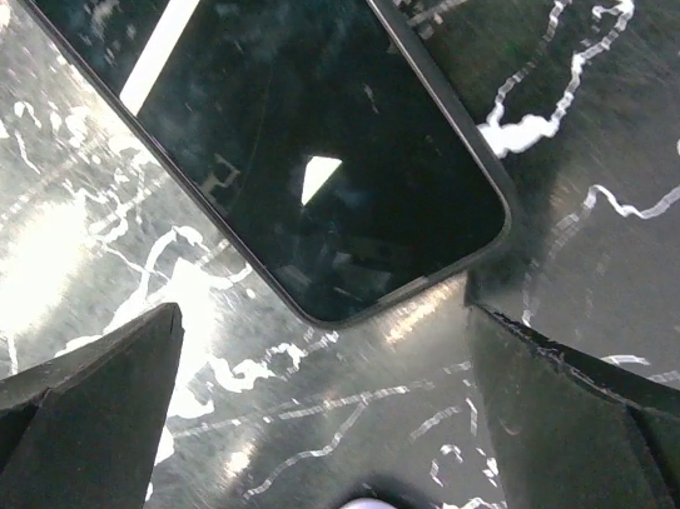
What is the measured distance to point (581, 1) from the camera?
11.3cm

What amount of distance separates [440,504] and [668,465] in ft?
0.534

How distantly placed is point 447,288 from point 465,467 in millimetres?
82

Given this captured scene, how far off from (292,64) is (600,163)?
8.4 centimetres

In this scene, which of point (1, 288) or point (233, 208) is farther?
point (1, 288)

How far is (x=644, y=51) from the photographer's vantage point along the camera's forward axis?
4.55 inches

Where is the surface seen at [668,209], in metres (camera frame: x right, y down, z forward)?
(0.088, -0.012, 0.132)

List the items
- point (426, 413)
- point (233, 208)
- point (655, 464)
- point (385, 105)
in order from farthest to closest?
point (426, 413) → point (233, 208) → point (385, 105) → point (655, 464)

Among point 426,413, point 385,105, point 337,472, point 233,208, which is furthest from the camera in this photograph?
point 337,472

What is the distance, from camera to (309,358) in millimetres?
179

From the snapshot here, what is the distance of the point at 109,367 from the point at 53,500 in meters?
0.027

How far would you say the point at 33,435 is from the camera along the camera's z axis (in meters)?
0.074

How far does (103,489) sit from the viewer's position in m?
0.097

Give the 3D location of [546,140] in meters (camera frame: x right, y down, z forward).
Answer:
(0.054, -0.030, 0.129)

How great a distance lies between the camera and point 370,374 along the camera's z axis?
0.583ft

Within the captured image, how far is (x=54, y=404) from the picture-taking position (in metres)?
0.079

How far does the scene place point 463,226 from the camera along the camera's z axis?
13.1cm

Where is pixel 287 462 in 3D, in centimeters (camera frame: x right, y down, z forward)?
(-2.2, 8.9, 20.9)

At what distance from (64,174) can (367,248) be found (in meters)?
0.104

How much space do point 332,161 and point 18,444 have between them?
9.1 centimetres

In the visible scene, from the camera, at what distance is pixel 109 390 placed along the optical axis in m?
0.099

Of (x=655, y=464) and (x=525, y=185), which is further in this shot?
(x=525, y=185)

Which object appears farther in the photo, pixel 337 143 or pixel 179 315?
pixel 179 315
